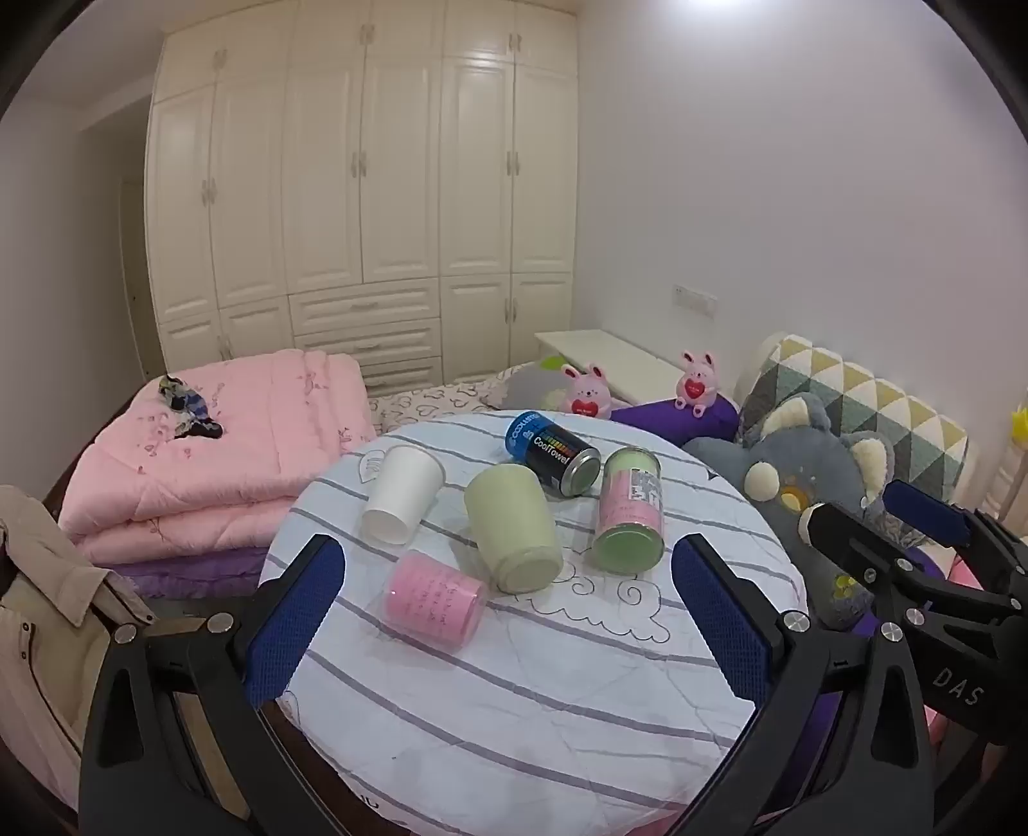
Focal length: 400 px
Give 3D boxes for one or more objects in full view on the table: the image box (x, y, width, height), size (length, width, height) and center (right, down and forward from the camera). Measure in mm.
- pink plastic cup: [384, 550, 103, 99]; [68, 48, 56]; [-57, 146, 272] mm
- light green cup: [465, 464, 98, 130]; [95, 66, 69]; [-3, 104, 343] mm

